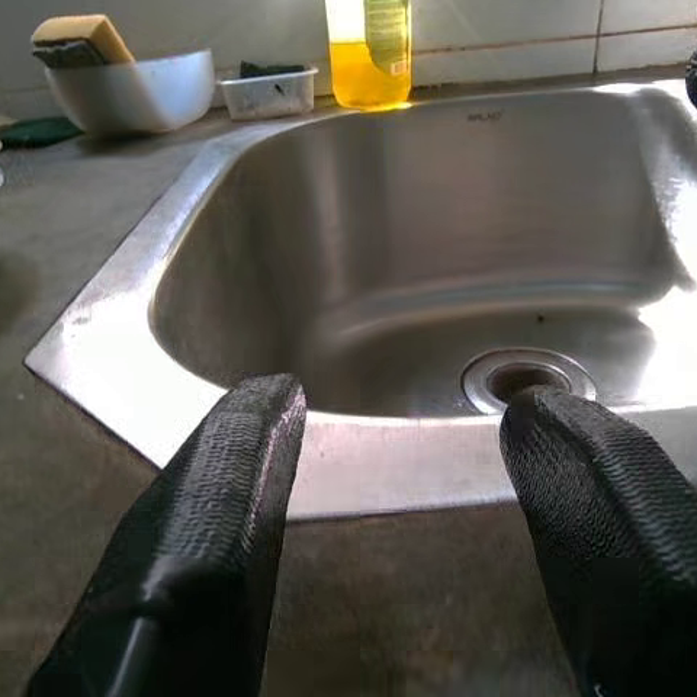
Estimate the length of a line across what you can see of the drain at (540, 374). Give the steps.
Physical size ≈ 10.3 cm
Endpoints: (464, 387), (583, 368)
Apparent size = √((583 - 464)² + (387 - 368)²) = 121 px
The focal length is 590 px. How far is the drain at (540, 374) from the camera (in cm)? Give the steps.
Depth = focal length × physical size / apparent size = 590 × 10.3 / 121 = 50.2 cm
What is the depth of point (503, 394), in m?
0.476
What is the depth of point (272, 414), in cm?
9.2
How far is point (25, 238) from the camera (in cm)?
27.4
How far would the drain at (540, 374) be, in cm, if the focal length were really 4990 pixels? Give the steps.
Depth = focal length × physical size / apparent size = 4990 × 10.3 / 121 = 424.8 cm
